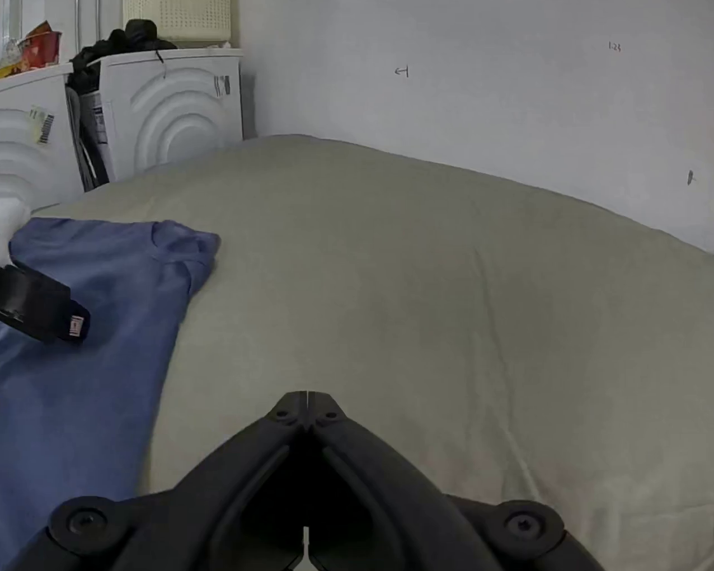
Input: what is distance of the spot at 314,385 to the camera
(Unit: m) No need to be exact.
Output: 0.23 m
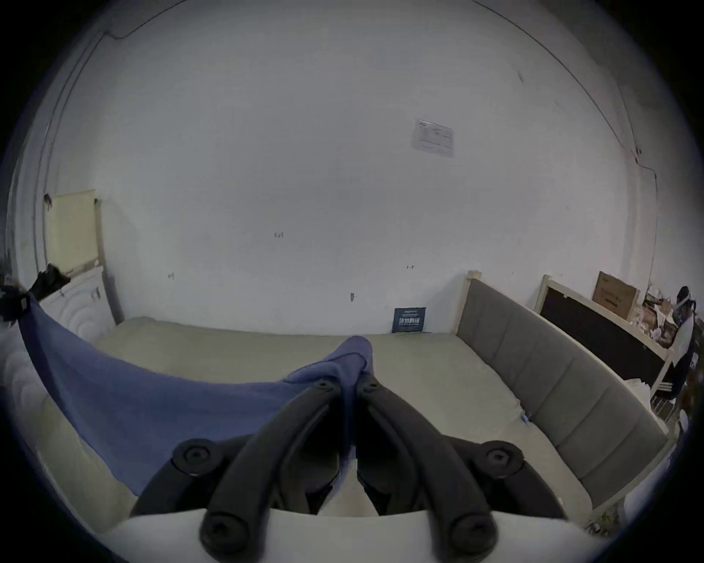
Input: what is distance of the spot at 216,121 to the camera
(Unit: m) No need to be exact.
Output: 0.62 m
